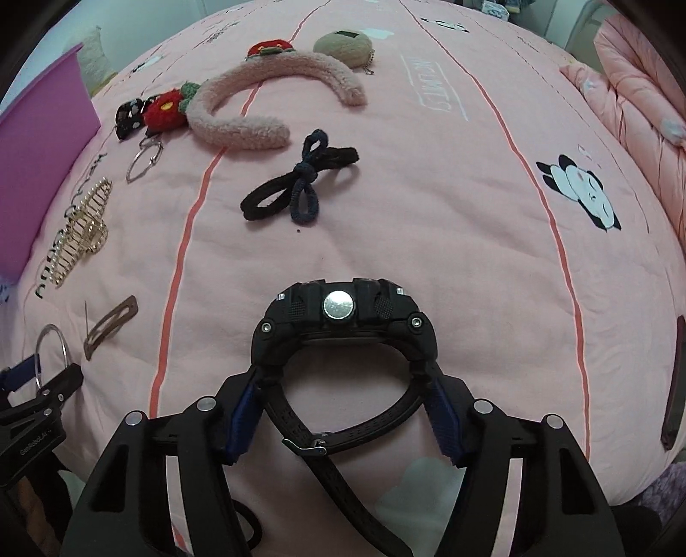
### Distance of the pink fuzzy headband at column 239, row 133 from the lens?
148 millimeters.

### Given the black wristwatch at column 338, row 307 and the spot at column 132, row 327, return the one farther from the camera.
The spot at column 132, row 327.

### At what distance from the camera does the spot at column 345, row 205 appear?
144 millimeters.

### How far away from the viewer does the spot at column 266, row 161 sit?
158 millimeters.

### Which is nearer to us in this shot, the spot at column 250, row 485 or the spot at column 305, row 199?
The spot at column 250, row 485.

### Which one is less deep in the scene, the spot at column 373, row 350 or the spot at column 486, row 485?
The spot at column 486, row 485.

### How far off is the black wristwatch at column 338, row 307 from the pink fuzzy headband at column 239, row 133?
153 millimeters.

